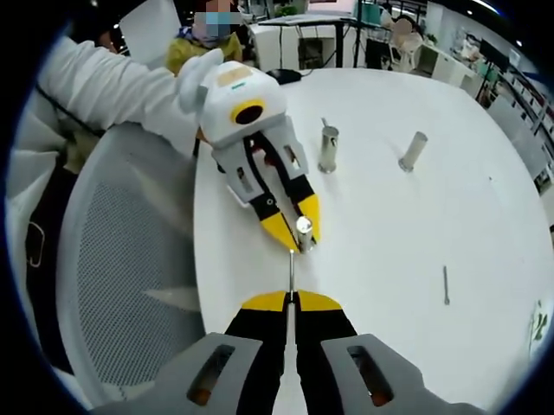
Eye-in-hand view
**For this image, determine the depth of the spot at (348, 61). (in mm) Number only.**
1330

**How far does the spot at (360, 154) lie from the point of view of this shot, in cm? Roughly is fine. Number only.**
25

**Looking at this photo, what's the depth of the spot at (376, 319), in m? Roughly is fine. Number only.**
0.15

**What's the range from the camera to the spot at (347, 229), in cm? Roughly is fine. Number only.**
20

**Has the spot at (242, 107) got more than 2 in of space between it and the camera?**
Yes

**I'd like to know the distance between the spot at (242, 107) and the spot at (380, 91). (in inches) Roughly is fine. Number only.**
17

